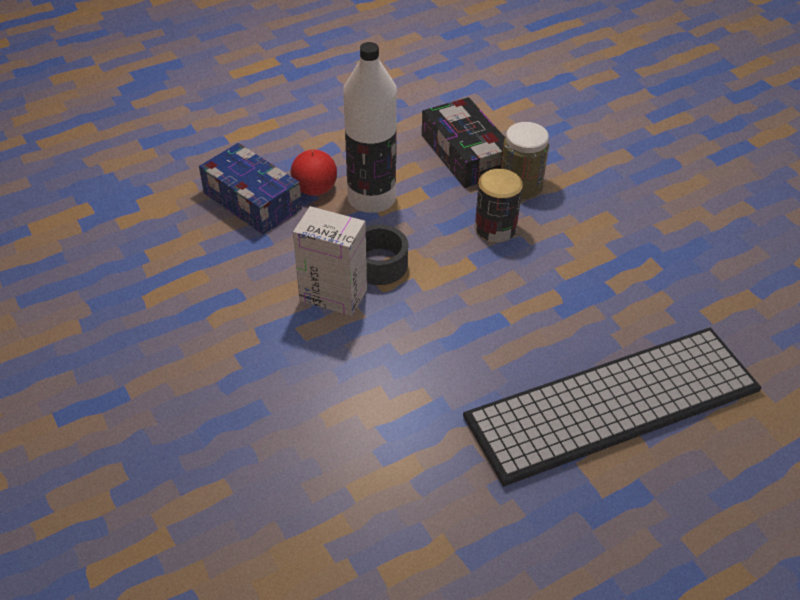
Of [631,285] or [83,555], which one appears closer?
[83,555]

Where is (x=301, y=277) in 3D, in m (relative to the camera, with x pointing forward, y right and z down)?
(1.510, -0.156, -0.036)

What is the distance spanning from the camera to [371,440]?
4.497 feet

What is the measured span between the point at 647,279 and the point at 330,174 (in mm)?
578

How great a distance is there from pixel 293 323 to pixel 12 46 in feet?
3.40

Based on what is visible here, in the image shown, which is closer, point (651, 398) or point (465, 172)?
point (651, 398)

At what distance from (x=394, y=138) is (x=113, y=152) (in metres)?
0.57

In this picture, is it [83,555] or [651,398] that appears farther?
[651,398]

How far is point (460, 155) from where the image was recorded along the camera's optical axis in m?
1.72

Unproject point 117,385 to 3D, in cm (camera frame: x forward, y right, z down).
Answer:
(143.4, -42.6, 12.9)

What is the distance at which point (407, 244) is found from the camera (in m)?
1.58

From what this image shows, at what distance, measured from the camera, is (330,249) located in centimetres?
143.8

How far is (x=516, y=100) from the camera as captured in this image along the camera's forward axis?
76.30 inches

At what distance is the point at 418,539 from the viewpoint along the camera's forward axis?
1264mm

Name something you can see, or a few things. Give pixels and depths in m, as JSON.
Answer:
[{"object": "box", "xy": [463, 139], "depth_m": 1.750}]

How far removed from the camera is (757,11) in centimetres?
218.2

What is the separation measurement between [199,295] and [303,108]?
1.749 ft

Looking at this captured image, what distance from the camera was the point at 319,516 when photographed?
4.220ft
